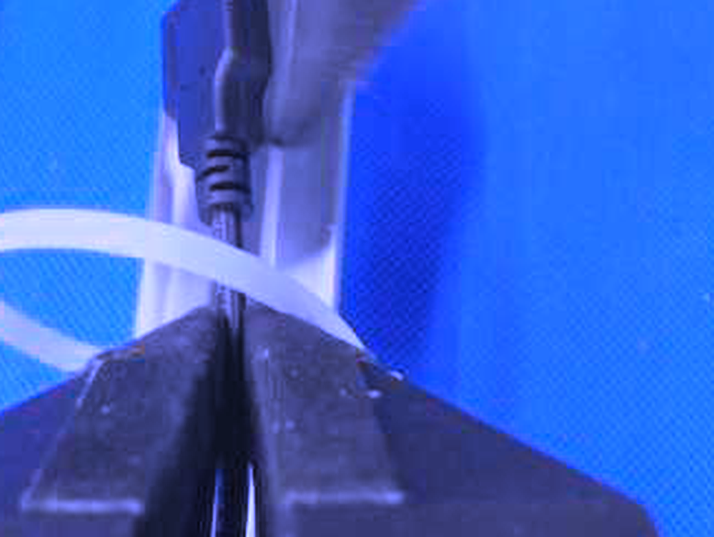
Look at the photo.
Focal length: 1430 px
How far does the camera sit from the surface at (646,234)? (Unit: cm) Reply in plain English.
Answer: That's 25.4 cm.
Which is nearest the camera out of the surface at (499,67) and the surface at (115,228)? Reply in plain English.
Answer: That would be the surface at (115,228).
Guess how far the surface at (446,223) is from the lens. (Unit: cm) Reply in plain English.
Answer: Depth: 25.0 cm.
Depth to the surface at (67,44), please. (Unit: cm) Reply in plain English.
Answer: Looks like 25.9 cm.
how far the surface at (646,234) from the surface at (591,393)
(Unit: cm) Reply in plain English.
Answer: approx 3.2 cm
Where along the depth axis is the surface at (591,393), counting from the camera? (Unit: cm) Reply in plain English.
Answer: About 23.9 cm from the camera.
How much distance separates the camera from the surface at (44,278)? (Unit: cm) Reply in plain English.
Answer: I'd say 23.8 cm.
